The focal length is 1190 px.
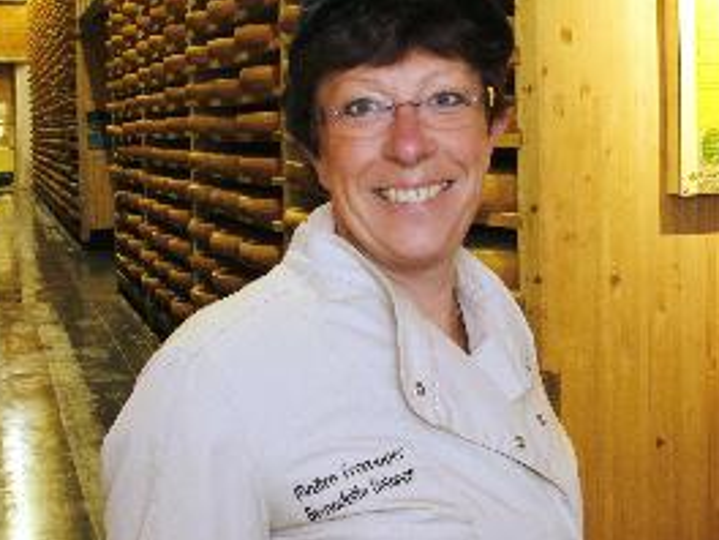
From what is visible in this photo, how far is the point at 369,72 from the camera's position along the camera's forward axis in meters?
1.35

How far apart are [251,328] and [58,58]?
16060 mm

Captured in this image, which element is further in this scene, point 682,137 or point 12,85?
point 12,85

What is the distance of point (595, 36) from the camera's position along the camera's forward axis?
2.81 metres

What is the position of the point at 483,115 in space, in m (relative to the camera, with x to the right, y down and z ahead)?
(0.15, -0.19, 1.42)

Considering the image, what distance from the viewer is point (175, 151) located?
7978 millimetres

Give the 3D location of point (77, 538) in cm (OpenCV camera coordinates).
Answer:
(-107, 102, 479)

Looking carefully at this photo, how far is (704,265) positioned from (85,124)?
471 inches

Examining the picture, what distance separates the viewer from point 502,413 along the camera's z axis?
1310mm

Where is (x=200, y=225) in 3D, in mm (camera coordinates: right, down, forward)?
(-916, -267, 7047)

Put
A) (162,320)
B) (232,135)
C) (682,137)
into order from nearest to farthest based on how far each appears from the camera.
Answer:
(682,137) < (232,135) < (162,320)

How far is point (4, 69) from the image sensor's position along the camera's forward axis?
33569 millimetres

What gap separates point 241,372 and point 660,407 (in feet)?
6.59

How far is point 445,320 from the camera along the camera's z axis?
1485 mm

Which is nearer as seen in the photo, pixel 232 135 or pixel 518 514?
pixel 518 514

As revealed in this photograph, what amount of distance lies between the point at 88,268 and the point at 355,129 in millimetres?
12095

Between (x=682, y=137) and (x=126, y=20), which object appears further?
(x=126, y=20)

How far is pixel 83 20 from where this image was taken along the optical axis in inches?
505

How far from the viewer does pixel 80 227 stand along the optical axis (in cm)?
1556

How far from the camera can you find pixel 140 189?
31.8ft

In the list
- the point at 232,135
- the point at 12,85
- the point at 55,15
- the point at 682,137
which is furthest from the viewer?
the point at 12,85

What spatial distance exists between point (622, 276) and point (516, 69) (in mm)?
576

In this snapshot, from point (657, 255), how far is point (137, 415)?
198cm
